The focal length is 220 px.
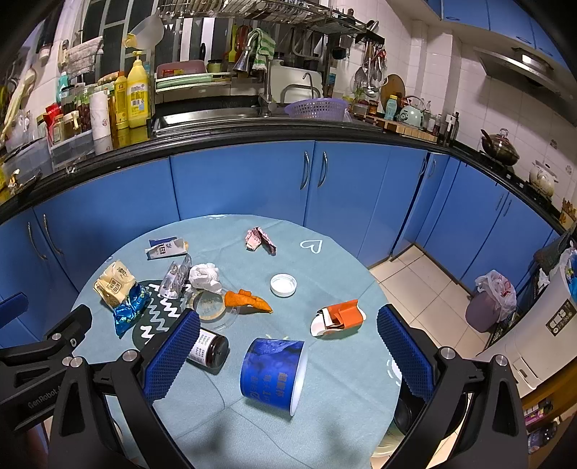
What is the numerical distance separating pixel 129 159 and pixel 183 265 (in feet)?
0.844

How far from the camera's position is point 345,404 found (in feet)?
0.681

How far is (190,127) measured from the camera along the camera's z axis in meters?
0.430

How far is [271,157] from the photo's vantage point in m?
0.519

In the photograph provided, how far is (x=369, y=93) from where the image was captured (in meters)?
1.034

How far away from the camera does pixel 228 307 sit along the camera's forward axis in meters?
0.301

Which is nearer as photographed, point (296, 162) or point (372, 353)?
point (372, 353)

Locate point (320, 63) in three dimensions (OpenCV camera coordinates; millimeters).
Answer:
(171, -951, 862)

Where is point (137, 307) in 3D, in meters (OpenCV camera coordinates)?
(-0.221, 0.091, 0.262)

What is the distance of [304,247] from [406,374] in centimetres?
36.9

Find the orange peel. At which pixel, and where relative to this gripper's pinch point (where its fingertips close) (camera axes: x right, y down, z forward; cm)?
[249, 301], offset (-5.4, 4.0, 16.5)

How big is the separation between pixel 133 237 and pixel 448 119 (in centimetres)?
193.7

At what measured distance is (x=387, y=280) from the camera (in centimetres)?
121.4

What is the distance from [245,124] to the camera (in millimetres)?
489

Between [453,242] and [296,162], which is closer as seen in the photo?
[296,162]

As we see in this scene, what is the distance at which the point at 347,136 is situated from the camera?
59.1cm

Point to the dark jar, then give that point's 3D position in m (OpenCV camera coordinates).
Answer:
(208, 351), at (-0.086, 0.116, 0.211)

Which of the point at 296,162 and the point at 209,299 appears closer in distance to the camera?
the point at 209,299

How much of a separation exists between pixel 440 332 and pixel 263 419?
3.819 ft

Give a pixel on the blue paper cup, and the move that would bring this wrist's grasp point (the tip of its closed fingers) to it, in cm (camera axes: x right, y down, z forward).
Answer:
(274, 375), offset (-1.3, 7.7, 4.2)
